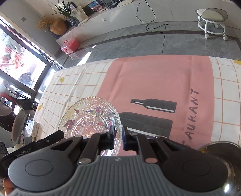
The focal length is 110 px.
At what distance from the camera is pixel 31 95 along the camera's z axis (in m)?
1.732

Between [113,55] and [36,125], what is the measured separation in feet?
2.876

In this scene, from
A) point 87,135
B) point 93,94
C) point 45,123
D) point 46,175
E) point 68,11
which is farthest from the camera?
point 68,11

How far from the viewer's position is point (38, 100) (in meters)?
1.620

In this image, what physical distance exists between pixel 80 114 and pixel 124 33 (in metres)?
1.214

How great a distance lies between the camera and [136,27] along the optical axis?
1.046m

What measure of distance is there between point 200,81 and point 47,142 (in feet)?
1.015

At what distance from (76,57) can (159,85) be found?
1519 mm

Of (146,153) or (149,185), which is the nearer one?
(149,185)

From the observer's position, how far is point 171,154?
0.194ft

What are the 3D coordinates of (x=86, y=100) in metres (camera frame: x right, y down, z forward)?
(-0.054, -0.002, 0.185)

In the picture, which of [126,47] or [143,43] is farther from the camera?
[126,47]

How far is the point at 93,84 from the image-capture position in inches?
13.14

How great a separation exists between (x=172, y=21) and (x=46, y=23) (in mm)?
2006

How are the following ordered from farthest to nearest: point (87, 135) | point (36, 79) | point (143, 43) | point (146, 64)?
1. point (36, 79)
2. point (143, 43)
3. point (146, 64)
4. point (87, 135)

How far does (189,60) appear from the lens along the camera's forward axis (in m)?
0.214

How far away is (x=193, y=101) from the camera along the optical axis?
0.177m

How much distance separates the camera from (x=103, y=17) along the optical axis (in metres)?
1.073

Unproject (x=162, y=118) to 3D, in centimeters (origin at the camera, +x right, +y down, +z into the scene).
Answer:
(8.1, 3.1, 19.6)

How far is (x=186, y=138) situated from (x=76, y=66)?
0.485m

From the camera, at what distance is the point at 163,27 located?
0.849 meters

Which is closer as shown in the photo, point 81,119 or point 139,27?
point 81,119

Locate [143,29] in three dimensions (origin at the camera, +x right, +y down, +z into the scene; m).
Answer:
(0.255, -0.742, 0.973)
